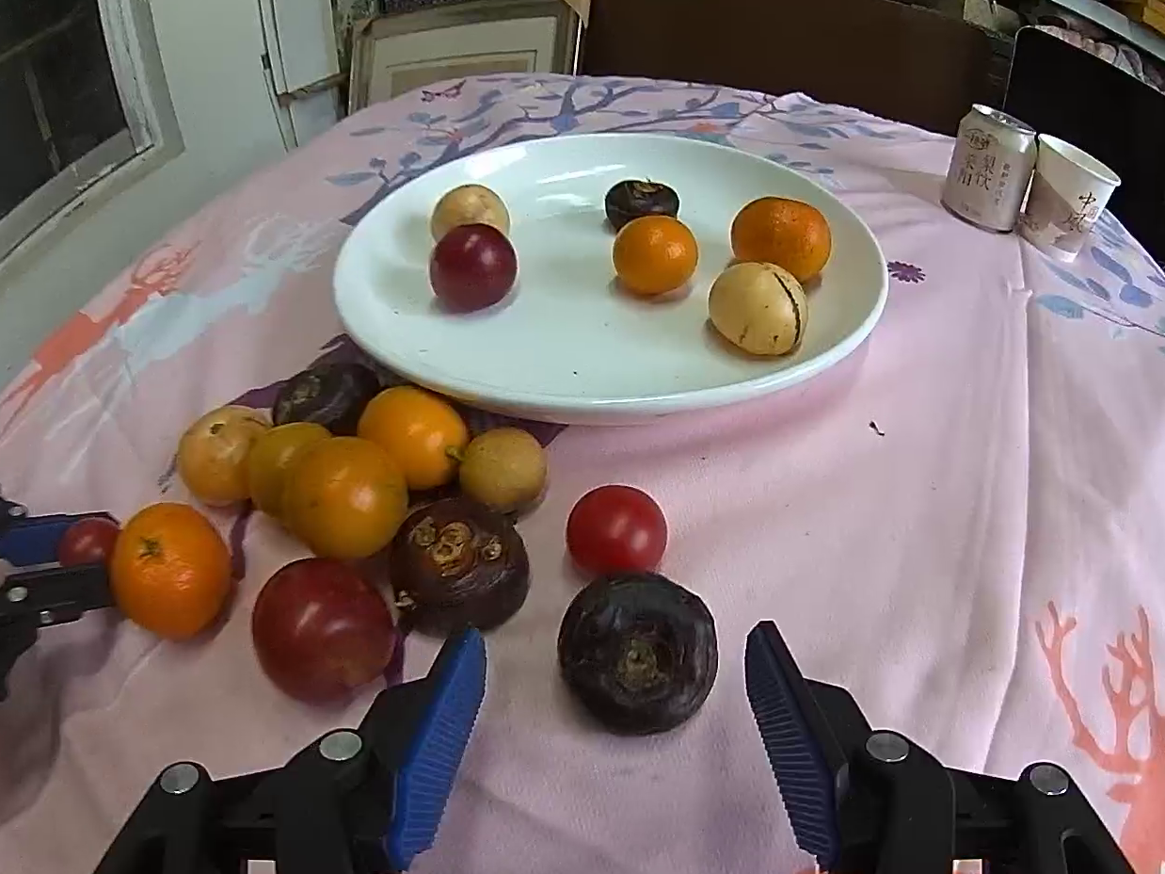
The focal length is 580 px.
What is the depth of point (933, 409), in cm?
21.9
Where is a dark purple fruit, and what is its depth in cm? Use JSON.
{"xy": [460, 566], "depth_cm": 15.4}
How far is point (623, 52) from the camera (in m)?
0.970
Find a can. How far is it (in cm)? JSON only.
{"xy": [993, 162], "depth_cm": 30.3}
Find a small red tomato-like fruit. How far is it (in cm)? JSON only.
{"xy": [616, 527], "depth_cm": 16.0}
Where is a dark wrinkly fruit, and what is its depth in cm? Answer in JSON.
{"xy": [638, 651], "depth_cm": 13.8}
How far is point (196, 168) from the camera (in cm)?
91.4
